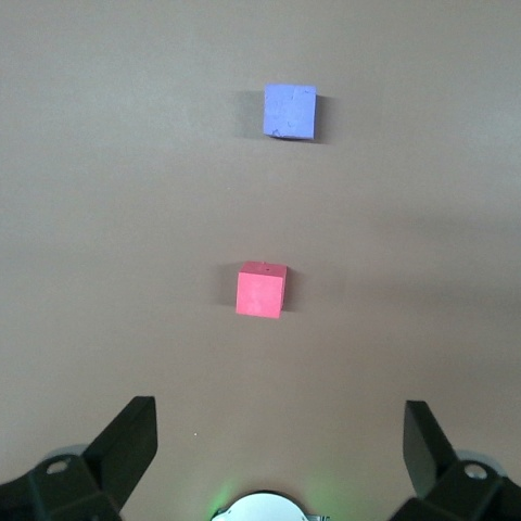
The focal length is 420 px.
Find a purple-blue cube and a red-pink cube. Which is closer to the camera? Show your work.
Purple-blue cube: pixel (289, 111), depth ~ 50.6 cm
Red-pink cube: pixel (261, 291), depth ~ 56.5 cm
Depths: 50.6 < 56.5
Answer: purple-blue cube
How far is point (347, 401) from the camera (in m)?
0.666
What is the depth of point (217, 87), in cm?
55.6
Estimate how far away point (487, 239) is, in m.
0.597
